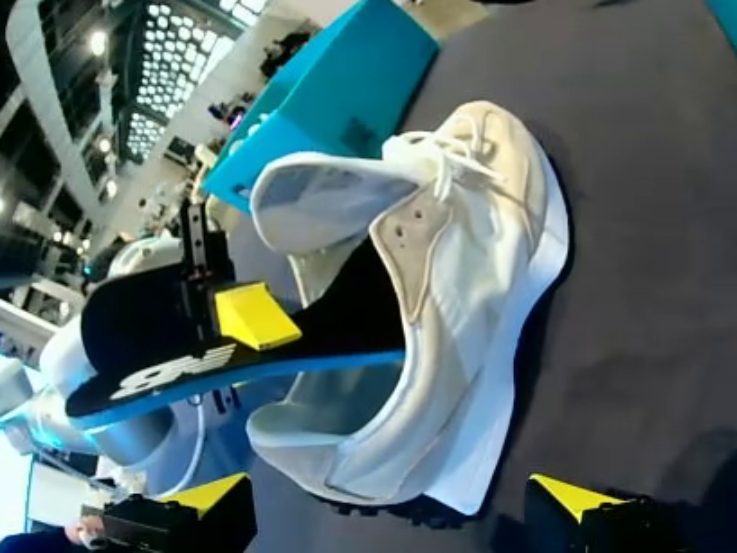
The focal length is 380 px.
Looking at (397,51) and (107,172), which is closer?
(397,51)

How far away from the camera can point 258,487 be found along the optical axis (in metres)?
0.339

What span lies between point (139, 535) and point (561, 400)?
193 millimetres

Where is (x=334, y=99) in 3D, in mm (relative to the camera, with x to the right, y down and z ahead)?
(-42, -210, 414)

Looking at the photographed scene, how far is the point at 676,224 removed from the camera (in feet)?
0.534

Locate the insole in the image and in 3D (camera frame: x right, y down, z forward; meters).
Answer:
(179, 364), at (-0.076, 0.032, 0.135)

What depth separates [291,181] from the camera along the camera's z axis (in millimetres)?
158

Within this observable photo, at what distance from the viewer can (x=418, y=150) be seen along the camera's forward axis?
20.7cm

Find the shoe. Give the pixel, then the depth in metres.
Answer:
(464, 290), 0.168 metres

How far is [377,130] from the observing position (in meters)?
0.452

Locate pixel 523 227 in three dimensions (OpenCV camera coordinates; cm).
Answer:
(8.5, -2.9, 19.7)

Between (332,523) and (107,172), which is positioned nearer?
(332,523)

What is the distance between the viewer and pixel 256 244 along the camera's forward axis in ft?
2.234

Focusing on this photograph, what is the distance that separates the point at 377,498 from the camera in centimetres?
15.2

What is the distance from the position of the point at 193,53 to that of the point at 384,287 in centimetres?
785.4

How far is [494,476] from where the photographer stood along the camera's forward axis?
17.8cm

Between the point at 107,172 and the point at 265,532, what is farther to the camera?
the point at 107,172

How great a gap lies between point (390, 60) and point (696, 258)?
0.451 metres

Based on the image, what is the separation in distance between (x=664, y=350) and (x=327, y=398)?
170mm
